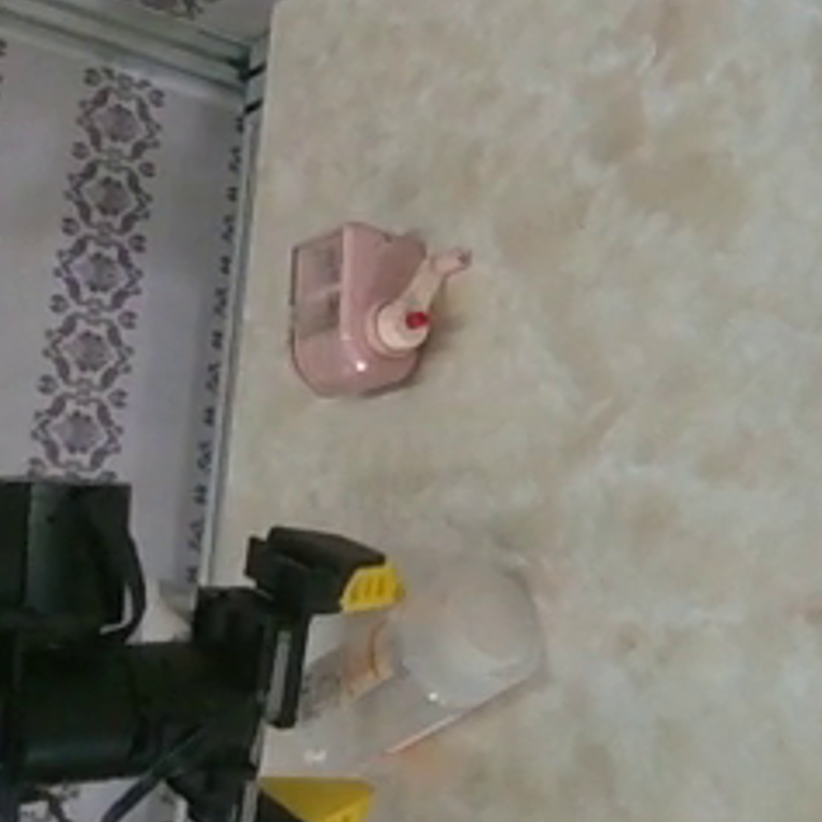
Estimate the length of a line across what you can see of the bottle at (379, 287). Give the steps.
Real size ~ 8.8 cm
Opposite edges: (379, 230), (379, 390)
Apparent size = 390 - 230 = 160 px
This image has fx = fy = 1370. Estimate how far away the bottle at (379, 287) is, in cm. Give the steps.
Distance from the camera = focal length * real size / apparent size = 1370 * 8.8 / 160 = 75.4 cm
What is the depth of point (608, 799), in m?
0.578
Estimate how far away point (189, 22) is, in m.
1.051
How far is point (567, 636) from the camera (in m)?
0.621
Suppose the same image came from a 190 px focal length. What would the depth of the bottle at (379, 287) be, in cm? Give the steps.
Distance from the camera = focal length * real size / apparent size = 190 * 8.8 / 160 = 10.5 cm
